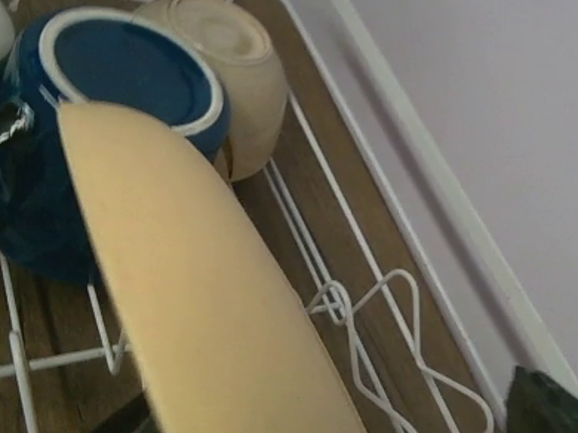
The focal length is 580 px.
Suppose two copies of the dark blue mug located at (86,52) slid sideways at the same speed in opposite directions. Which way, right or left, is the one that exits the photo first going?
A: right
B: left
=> B
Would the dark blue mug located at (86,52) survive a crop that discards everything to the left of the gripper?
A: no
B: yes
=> A
